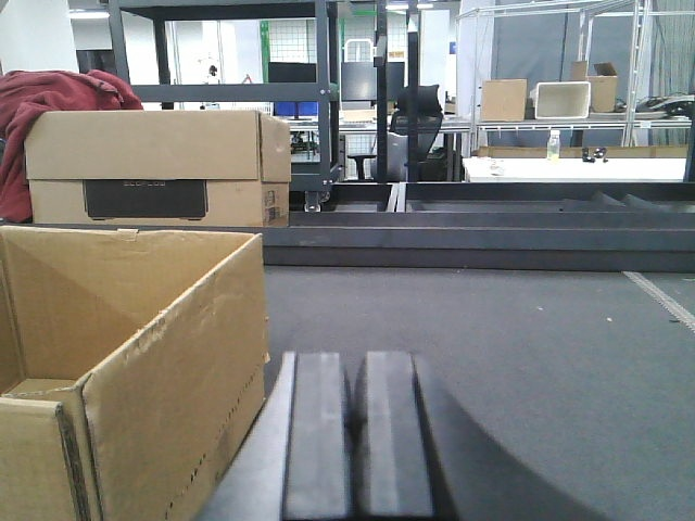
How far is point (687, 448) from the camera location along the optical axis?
0.51 metres

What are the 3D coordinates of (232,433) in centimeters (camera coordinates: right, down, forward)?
(-10.4, 17.5, 49.4)

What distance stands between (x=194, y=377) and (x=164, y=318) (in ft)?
0.24

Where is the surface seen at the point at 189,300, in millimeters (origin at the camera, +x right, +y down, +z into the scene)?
(-114, 42, 389)

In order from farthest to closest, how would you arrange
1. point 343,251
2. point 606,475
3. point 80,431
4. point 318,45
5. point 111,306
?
point 318,45 → point 343,251 → point 111,306 → point 606,475 → point 80,431

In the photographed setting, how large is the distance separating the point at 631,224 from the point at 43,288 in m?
1.10

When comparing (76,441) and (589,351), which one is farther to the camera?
(589,351)

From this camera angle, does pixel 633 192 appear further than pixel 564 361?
Yes

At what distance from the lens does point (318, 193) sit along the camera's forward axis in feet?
5.63

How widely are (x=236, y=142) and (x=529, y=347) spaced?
628 millimetres

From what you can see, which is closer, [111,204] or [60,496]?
[60,496]

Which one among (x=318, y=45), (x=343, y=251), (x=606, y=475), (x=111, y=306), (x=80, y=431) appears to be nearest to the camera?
(x=80, y=431)

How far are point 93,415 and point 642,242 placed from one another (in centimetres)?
93.8

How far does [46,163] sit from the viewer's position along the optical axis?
105.6cm

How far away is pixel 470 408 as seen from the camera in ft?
1.90

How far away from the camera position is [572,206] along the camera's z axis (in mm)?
1644

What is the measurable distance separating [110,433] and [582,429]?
17.62 inches

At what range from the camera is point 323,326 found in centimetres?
78.2

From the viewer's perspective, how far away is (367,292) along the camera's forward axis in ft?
2.95

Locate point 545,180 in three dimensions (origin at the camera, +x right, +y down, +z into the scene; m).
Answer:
(0.740, -0.231, 2.005)

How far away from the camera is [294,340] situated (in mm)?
745

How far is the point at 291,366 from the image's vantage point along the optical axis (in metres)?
0.10
